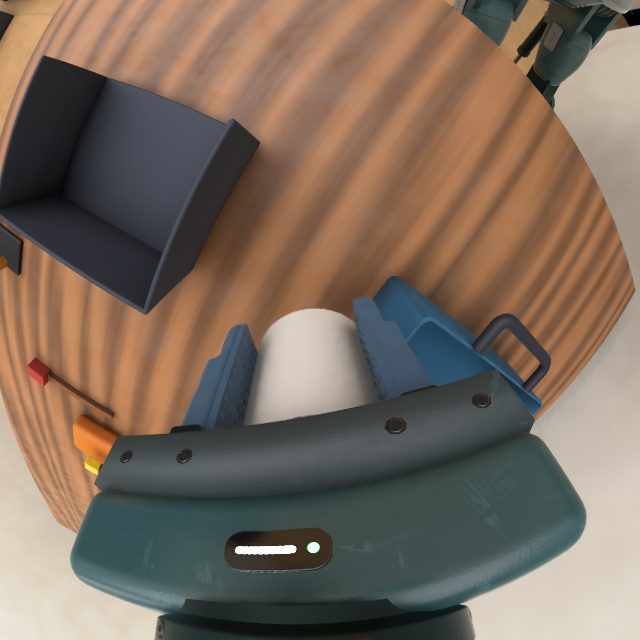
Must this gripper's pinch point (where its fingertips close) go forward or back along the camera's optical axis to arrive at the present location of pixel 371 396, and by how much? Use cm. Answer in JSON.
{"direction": "back", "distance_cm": 4.8}

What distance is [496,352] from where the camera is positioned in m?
0.32

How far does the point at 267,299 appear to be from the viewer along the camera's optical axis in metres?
0.27

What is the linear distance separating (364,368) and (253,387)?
0.05m

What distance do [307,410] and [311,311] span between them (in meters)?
0.07

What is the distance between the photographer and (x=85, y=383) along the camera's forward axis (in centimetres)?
30.8

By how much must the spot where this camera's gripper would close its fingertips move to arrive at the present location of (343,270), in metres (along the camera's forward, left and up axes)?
(0.108, -0.031, 0.049)

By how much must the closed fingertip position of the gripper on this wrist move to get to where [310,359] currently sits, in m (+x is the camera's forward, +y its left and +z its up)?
(-0.036, -0.005, -0.012)

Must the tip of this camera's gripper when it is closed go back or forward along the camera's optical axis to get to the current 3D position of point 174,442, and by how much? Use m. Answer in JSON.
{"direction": "back", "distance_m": 0.089}

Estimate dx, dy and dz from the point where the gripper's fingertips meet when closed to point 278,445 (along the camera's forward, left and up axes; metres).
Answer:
(-0.094, 0.000, -0.024)

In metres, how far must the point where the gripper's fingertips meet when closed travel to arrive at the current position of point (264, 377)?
0.04

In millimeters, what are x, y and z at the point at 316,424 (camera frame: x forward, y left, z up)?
(62, 1, -24)

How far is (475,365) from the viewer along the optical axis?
32.2cm

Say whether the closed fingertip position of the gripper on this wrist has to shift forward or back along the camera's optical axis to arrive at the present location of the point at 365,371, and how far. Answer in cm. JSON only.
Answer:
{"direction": "back", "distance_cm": 3.3}

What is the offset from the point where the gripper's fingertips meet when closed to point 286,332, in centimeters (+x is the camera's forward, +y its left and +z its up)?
(-1.1, 0.7, -0.2)

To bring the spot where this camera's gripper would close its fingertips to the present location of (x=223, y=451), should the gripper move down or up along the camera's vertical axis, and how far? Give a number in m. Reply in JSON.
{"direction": "down", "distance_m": 0.027}

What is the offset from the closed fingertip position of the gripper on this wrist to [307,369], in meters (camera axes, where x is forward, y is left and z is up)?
(-0.042, -0.004, -0.015)

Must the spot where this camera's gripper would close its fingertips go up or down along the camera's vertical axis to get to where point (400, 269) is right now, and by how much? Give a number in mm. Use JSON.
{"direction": "up", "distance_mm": 52}

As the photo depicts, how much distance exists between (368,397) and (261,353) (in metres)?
0.07

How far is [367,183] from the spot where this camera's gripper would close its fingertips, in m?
0.15
